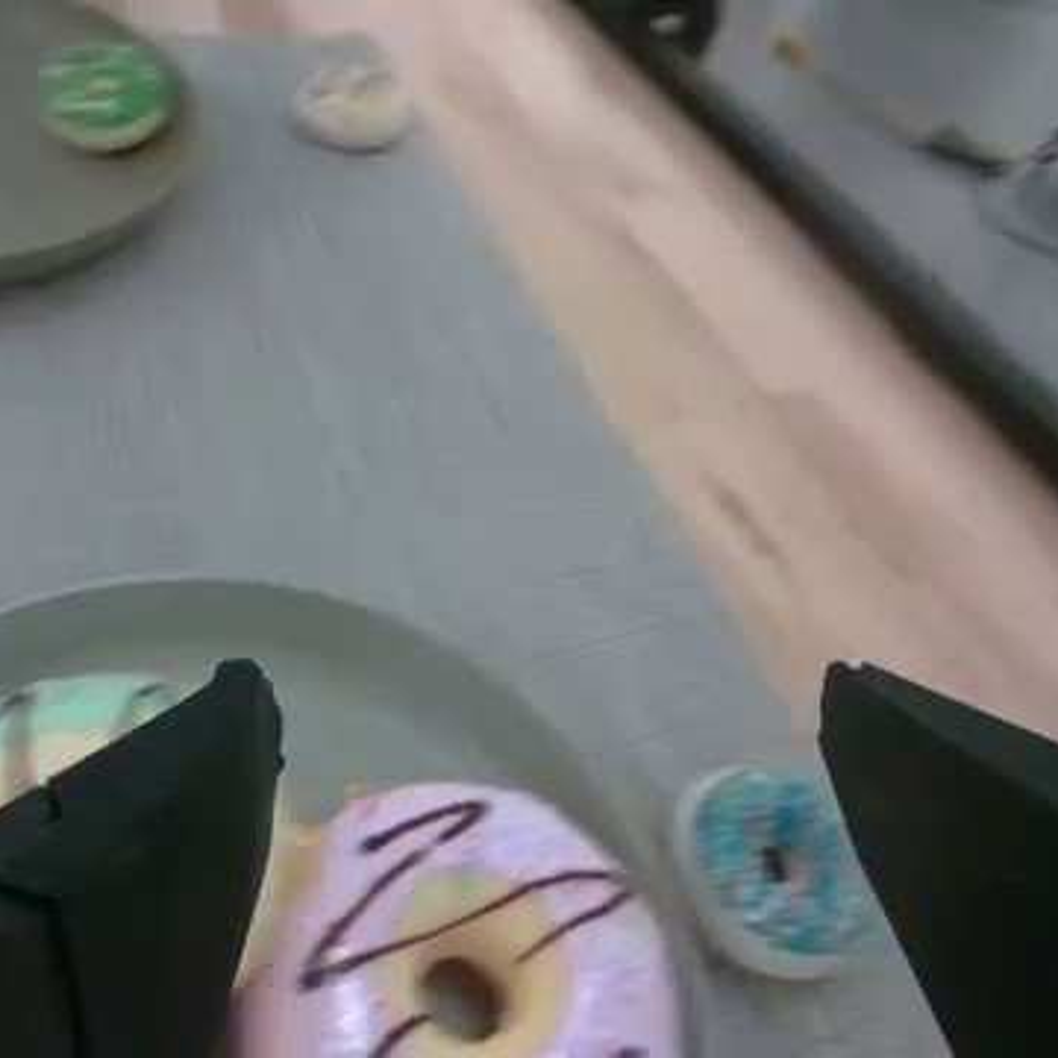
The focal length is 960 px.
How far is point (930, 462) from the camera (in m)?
0.362
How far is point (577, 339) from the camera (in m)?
0.361
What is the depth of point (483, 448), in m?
0.310
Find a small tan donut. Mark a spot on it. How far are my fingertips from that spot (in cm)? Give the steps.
Where the fingertips would meet: pixel (557, 696), depth ≈ 10.9 cm
Small tan donut: pixel (351, 107), depth ≈ 40.0 cm
Forward = object depth - fingertip depth = 40.0 - 10.9 = 29.1 cm
Right of the fingertips ≈ -5.9 cm
Down from the fingertips ≈ -19.8 cm
Distance = √(forward² + right² + down²) = √(29.1² + (-5.9)² + (-19.8)²) = 35.7 cm
